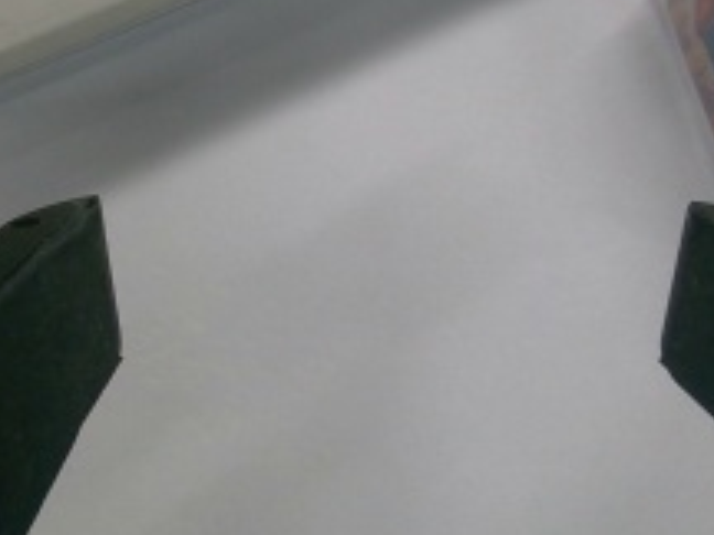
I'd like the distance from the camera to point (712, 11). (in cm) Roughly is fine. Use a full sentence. From the lens, point (712, 11) is about 23 centimetres away.
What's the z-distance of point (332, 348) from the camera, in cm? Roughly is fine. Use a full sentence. Point (332, 348) lies at roughly 19 centimetres from the camera.
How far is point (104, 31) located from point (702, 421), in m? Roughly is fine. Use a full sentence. The distance of point (104, 31) from point (702, 421) is about 0.21 metres.
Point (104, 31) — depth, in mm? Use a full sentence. Along the camera's viewing axis, point (104, 31) is 214 millimetres out.
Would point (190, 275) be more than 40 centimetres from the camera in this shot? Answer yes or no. no
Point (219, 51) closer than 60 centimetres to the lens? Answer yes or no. yes
